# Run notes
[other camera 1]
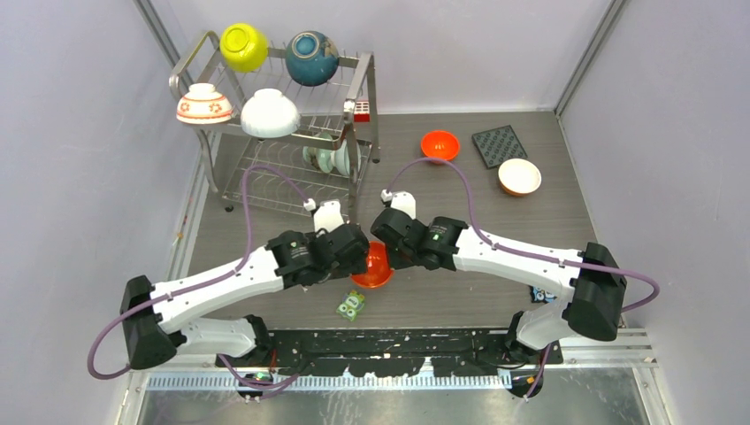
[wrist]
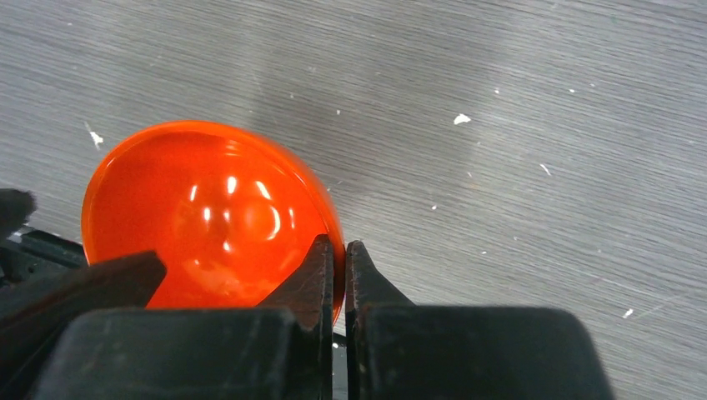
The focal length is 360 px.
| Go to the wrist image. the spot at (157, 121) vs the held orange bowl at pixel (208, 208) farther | The spot at (157, 121) |
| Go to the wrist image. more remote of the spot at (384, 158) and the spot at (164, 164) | The spot at (384, 158) |
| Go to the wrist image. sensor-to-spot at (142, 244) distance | 16.1 centimetres |
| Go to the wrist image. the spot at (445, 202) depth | 25.5 centimetres |
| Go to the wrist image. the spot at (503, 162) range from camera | 24.1 centimetres |
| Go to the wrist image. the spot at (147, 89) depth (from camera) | 26.6 centimetres |
